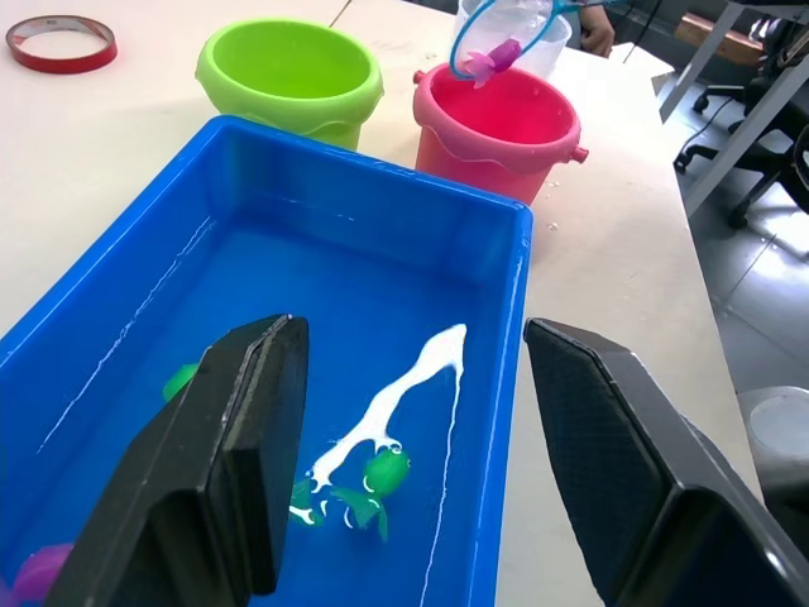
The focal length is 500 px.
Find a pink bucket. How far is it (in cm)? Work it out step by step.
Location: (523, 113)
Edges: (414, 102), (585, 156)
Apparent span = √((585 − 414)² + (156 − 102)²) = 179 px
Real span ≈ 12.4 cm
Distance = focal length × real span / apparent span = 500 × 12.4 / 179 = 34.6 cm
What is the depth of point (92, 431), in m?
0.21
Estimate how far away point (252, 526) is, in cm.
6.1
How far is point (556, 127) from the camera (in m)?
0.36
